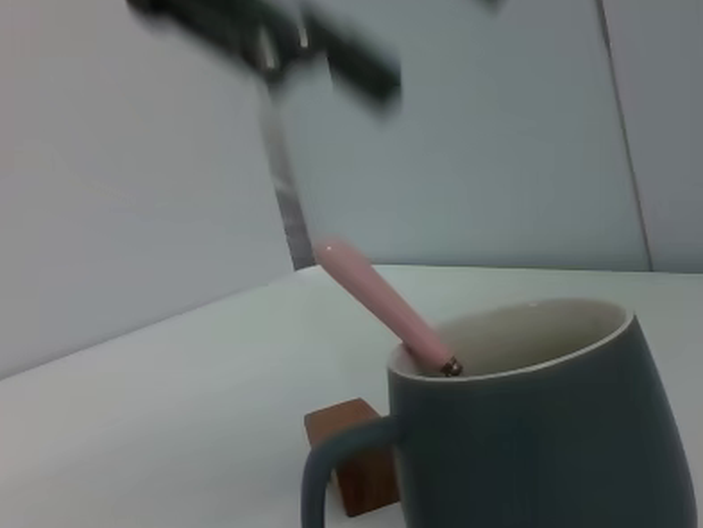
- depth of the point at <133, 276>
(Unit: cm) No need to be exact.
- Approximately 95 cm.
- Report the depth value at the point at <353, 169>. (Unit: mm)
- Its depth is about 943 mm.
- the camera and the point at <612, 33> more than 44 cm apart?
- yes
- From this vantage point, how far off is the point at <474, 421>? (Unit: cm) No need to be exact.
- The point at <474, 421> sits about 31 cm away.
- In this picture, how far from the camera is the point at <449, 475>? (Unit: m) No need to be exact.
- Estimated at 0.32 m.
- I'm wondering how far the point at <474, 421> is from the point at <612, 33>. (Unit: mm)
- Straight line: 431 mm.
